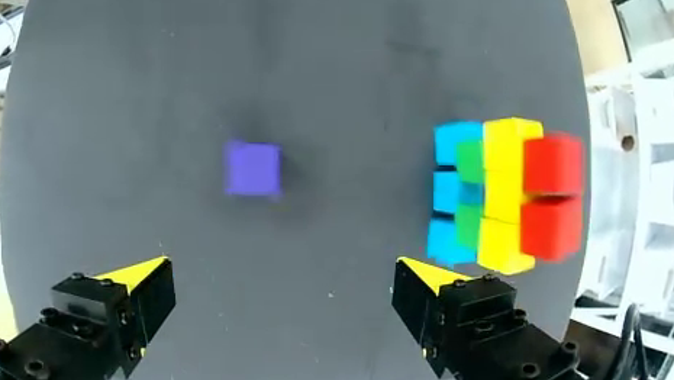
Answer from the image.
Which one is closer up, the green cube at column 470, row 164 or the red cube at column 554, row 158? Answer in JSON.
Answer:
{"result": "red cube"}
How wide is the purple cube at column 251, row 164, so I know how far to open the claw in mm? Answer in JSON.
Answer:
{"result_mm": 30}
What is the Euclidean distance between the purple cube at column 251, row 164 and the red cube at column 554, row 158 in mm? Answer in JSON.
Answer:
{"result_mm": 172}
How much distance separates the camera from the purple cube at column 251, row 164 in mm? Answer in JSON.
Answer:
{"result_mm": 178}
